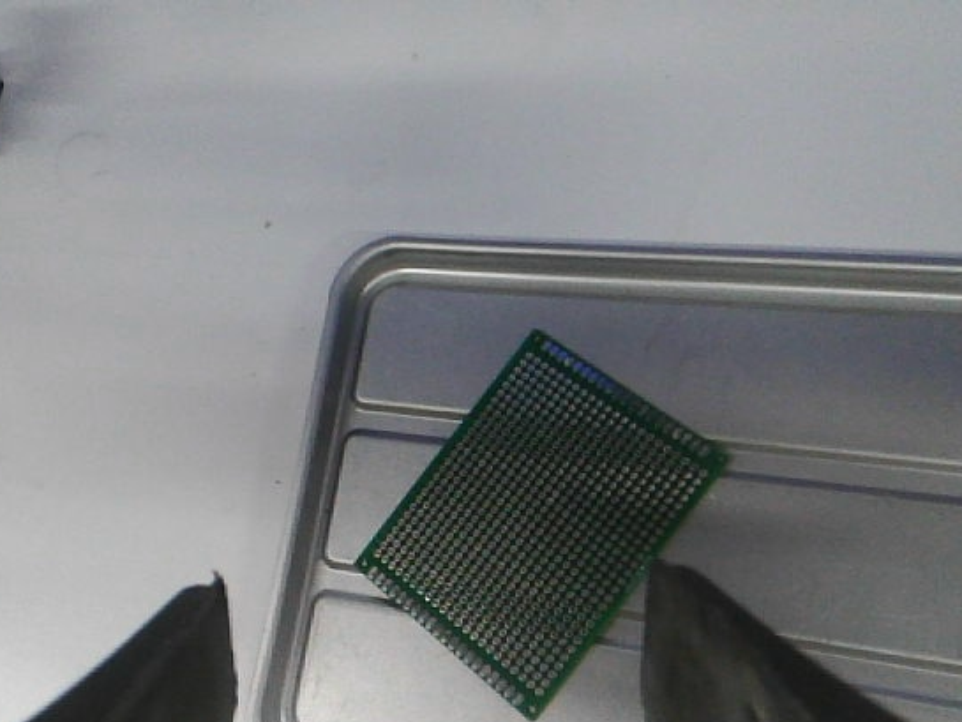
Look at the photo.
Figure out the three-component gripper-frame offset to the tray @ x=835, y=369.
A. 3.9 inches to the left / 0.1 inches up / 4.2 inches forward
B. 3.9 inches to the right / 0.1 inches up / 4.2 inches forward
B. 3.9 inches to the right / 0.1 inches up / 4.2 inches forward
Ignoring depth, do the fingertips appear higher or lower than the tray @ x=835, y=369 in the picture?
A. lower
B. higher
A. lower
